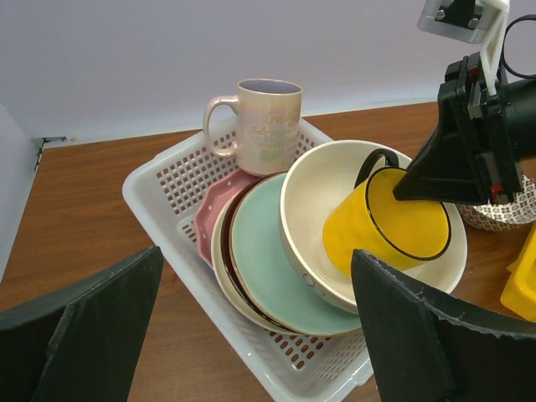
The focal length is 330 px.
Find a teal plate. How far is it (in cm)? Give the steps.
Pixel: (276, 288)
Edges: (246, 195), (318, 335)
Apparent span = sqrt((318 - 246)^2 + (335 - 195)^2) = 157 px
Real span: about 16.8 cm
Depth = focal length * real span / apparent span = 330 * 16.8 / 157 = 35.3 cm
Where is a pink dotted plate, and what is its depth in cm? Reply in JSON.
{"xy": [224, 190], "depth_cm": 46.6}
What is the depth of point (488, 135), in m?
0.210
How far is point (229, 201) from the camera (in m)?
0.402
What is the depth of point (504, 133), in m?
0.205
